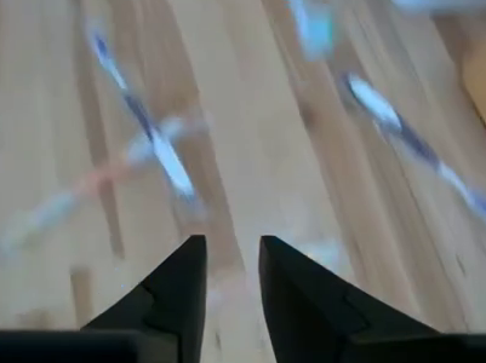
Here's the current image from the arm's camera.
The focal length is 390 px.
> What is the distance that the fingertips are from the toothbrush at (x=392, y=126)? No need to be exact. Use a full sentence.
The separation between the fingertips and the toothbrush at (x=392, y=126) measures 31 centimeters.
